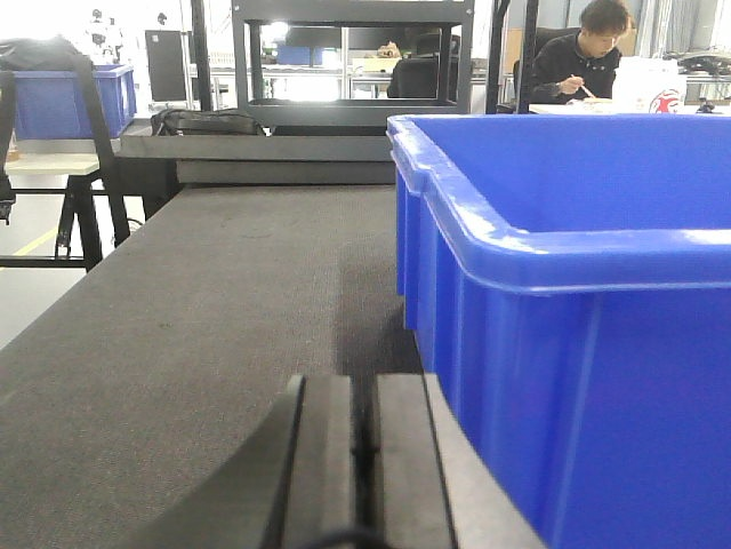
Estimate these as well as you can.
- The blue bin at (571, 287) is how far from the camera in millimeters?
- approximately 184 millimetres
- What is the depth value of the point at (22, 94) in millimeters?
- approximately 1311 millimetres
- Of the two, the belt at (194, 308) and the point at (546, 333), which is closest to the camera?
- the point at (546, 333)
